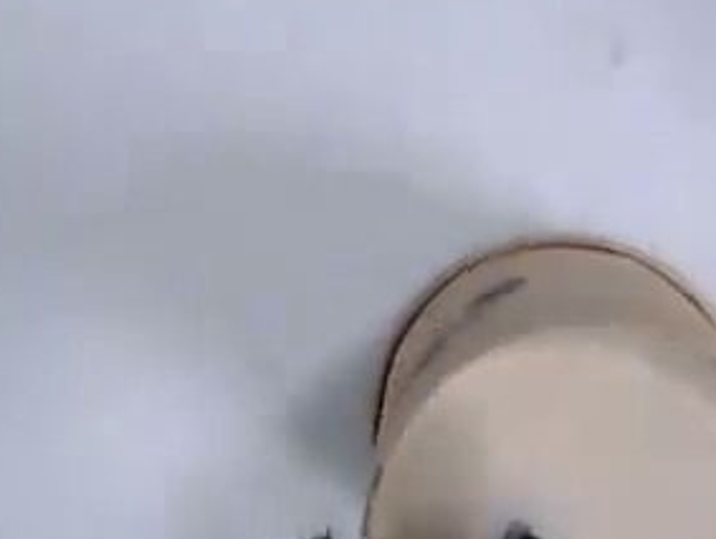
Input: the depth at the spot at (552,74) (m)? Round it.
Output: Approximately 0.21 m
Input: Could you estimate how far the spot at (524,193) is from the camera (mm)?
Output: Approximately 206 mm
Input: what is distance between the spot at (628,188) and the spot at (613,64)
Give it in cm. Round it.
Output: Approximately 2 cm
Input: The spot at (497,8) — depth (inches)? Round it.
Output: Approximately 8 in
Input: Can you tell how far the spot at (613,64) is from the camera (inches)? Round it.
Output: Approximately 8 in
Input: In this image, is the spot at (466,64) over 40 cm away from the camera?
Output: Nope
